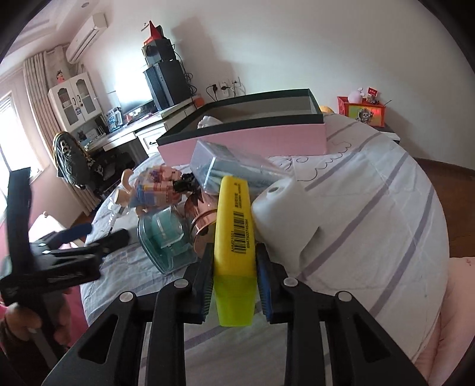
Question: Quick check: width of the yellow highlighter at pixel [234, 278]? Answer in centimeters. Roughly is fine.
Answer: Looks like 2 cm.

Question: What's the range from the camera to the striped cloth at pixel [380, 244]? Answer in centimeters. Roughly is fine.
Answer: The striped cloth at pixel [380, 244] sits about 11 cm away.

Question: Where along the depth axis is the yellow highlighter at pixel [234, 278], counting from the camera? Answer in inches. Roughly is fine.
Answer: Maybe 4 in.

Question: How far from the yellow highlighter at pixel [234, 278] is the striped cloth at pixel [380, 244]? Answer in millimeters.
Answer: roughly 120 mm

